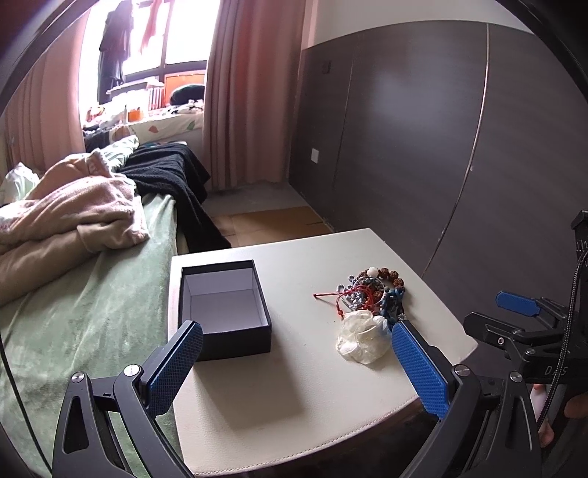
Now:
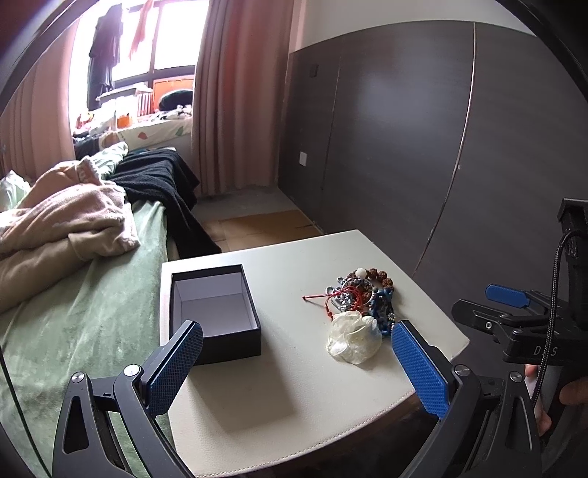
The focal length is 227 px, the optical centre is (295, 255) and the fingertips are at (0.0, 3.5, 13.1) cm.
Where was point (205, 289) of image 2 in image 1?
[215, 284]
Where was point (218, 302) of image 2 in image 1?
[228, 297]
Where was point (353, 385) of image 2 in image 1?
[361, 385]
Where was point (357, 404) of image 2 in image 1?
[364, 405]
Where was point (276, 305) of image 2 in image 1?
[287, 301]
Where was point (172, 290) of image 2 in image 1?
[182, 284]
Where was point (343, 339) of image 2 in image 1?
[353, 338]
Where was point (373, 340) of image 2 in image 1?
[383, 340]
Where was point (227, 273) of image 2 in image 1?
[238, 269]
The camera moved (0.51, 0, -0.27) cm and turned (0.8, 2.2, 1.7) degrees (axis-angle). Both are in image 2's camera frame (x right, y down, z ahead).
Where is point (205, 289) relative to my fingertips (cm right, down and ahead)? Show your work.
Match in image 1: (215, 284)
Lens distortion: small
Corrected for the turn = (215, 284) rotated by (-0.8, -2.2, -1.7) degrees = (206, 290)
Parallax in x = 206 - 205 = 1 px, too small to triangulate
Depth ~ 30.9 cm
Right of the camera ~ -13.1 cm
Down from the camera ~ 4.9 cm
From the fingertips = (right, down, depth) - fingertips = (-13.1, 4.9, 30.9) - (0.0, 3.5, 13.1) = (-13.1, 1.4, 17.8) cm
Between the fingers? no
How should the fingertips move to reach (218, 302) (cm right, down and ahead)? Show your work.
Match in image 1: (228, 297)
Lens distortion: small
Corrected for the turn = (228, 297) rotated by (-0.8, -2.2, -1.7) degrees = (220, 303)
Parallax in x = 220 - 218 = 2 px, too small to triangulate
Depth ~ 31.7 cm
Right of the camera ~ -11.5 cm
Down from the camera ~ 6.9 cm
From the fingertips = (right, down, depth) - fingertips = (-11.5, 6.9, 31.7) - (0.0, 3.5, 13.1) = (-11.5, 3.4, 18.6) cm
Between the fingers? no
